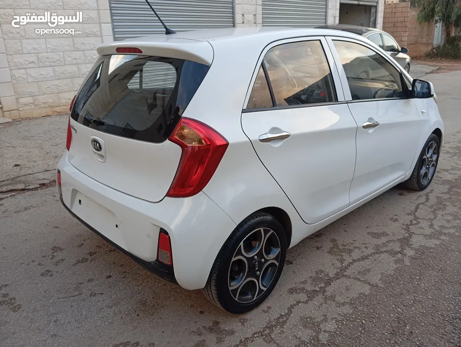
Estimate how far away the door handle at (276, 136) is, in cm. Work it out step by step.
Endpoints: (258, 138), (290, 135)
Real size: about 15.7 cm
Apparent size = sqrt((290 - 258)^2 + (138 - 135)^2) = 32 px
Focal length: about 370 px
Depth = focal length * real size / apparent size = 370 * 15.7 / 32 = 181.5 cm
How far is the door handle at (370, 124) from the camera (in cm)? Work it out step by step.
Endpoints: (362, 125), (379, 123)
Real size: about 11.7 cm
Apparent size = sqrt((379 - 362)^2 + (125 - 123)^2) = 17 px
Depth = focal length * real size / apparent size = 370 * 11.7 / 17 = 254.6 cm
